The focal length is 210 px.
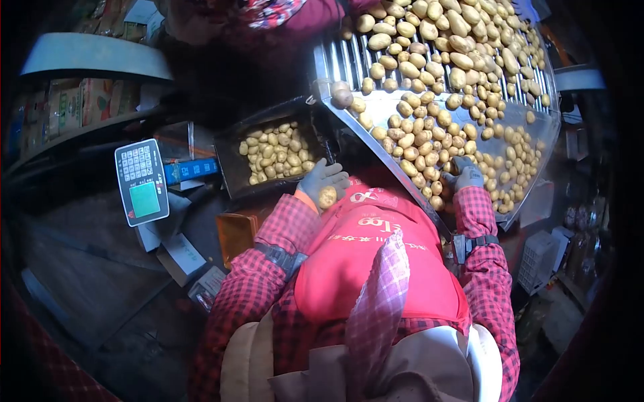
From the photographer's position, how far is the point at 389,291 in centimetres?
12.2

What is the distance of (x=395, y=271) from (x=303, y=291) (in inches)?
5.37

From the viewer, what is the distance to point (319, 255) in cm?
30.7

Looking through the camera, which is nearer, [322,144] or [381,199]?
[381,199]

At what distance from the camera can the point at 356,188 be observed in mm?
642

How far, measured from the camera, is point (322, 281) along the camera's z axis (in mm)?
238

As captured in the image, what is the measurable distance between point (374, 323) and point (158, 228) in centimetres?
195.4

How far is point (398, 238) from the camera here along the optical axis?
0.151 m

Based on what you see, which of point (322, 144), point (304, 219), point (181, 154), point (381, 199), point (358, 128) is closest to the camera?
point (304, 219)

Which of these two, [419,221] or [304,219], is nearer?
[304,219]

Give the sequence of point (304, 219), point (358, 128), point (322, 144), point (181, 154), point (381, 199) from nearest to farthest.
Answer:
point (304, 219)
point (358, 128)
point (381, 199)
point (322, 144)
point (181, 154)

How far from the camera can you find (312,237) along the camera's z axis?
45.3cm

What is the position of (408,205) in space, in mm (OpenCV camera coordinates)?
(277, 19, 538)

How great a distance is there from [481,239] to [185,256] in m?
2.121

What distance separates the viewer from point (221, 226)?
2.927ft

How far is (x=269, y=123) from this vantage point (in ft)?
2.515

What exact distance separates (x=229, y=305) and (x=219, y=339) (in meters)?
0.079

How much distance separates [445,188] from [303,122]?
22.74 inches

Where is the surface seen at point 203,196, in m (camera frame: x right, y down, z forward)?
(-0.937, -0.019, 1.643)

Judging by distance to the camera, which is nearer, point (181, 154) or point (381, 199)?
point (381, 199)

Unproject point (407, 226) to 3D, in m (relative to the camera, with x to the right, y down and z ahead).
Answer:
(0.207, 0.058, 0.406)

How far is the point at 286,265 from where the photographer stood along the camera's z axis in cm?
41.0

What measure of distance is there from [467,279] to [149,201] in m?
0.805
